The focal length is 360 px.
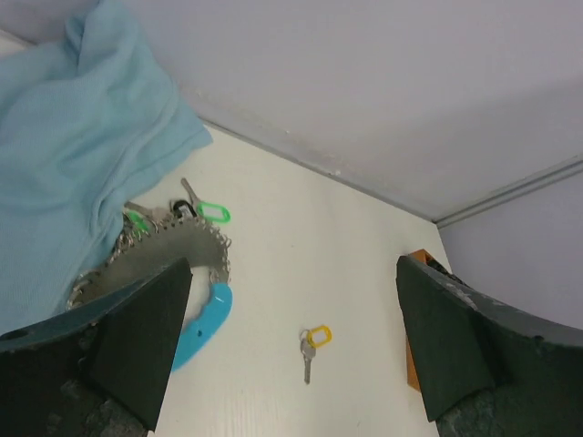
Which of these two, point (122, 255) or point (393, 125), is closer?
point (122, 255)

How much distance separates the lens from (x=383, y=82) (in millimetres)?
498

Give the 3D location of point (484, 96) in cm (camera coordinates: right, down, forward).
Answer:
(29.7, -19.2, 56.0)

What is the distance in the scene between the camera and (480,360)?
8.1cm

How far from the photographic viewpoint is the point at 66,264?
27.0 cm

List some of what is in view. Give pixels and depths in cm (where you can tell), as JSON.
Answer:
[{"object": "yellow-tagged key", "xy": [314, 341], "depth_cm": 46.1}, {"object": "keyring", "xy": [217, 250]}]

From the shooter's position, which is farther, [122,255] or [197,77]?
[197,77]

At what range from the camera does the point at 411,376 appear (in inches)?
22.68

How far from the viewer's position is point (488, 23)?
0.433 m

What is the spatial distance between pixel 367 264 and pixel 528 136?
1.343ft

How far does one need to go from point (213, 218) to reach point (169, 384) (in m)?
0.185

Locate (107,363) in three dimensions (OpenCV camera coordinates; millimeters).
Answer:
(-45, 34, 83)

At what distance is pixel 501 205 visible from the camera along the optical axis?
35.90 inches

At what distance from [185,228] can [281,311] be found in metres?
0.162

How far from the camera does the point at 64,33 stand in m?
0.346

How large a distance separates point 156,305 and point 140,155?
26.1 cm

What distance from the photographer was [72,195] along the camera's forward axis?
286mm

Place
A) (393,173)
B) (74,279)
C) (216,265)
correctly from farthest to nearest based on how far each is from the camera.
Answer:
(393,173) → (216,265) → (74,279)
